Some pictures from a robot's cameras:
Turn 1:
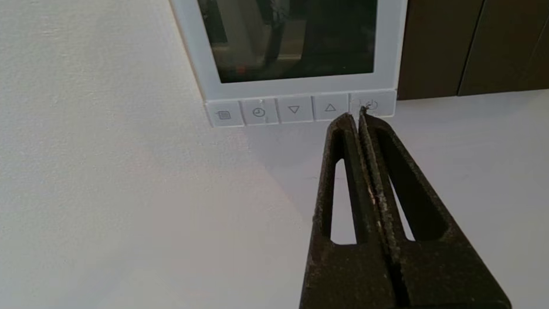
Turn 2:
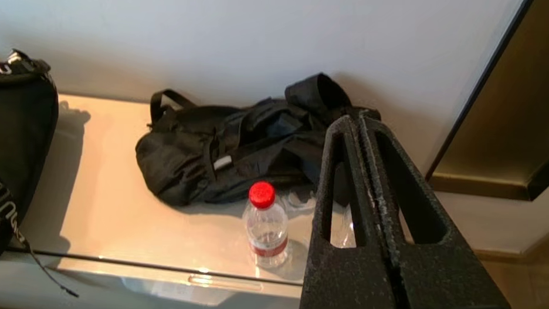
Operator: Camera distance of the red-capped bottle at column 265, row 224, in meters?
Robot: Around 0.543 m
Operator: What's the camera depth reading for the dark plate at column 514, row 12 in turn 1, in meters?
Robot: Around 0.135 m
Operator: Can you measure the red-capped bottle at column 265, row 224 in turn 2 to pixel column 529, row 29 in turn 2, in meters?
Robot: Around 0.561 m
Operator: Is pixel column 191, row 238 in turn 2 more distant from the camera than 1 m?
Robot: No
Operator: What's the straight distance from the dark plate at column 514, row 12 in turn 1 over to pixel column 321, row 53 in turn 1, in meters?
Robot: Around 0.075 m
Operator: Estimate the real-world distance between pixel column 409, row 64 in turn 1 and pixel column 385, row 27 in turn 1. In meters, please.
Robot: Around 0.025 m
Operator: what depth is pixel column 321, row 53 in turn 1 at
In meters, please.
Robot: Around 0.145 m
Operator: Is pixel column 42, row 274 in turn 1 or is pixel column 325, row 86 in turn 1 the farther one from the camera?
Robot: Pixel column 42, row 274 in turn 1
